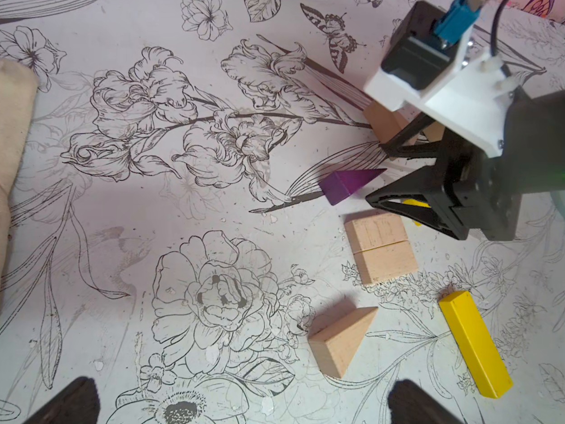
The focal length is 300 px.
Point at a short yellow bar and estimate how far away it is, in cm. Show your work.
Location: (489, 371)
Edges: (461, 352), (491, 338)
Size in pixels = √((491 − 461)² + (352 − 338)²) = 33 px
Real size ≈ 3.4 cm
Distance = focal length × real size ÷ size in pixels = 300 × 3.4 ÷ 33 = 30.9 cm
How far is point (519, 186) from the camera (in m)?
0.196
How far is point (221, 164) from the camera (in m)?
0.279
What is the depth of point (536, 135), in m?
0.181
